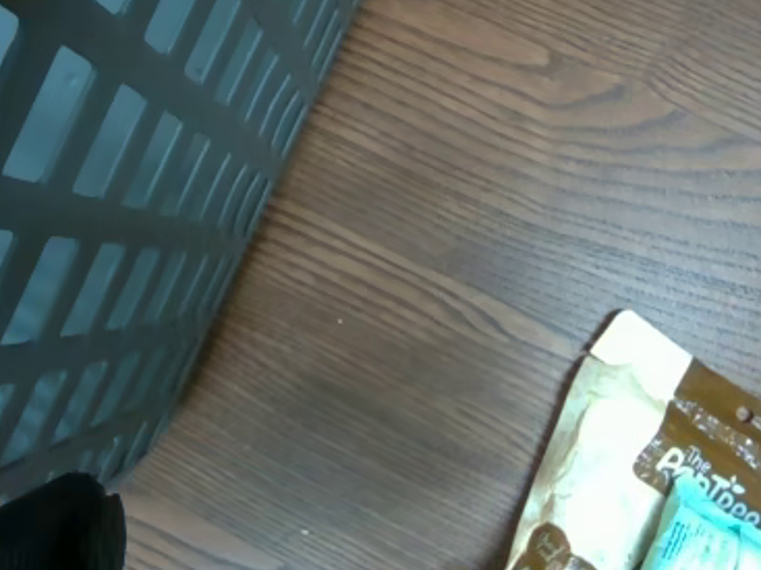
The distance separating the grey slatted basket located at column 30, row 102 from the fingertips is 104 mm.
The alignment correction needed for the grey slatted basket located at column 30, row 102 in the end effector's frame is 75 mm to the left and 47 mm up.
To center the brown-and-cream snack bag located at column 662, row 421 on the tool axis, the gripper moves 104 mm to the right and 123 mm down.
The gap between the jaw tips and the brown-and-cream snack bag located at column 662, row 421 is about 240 mm.
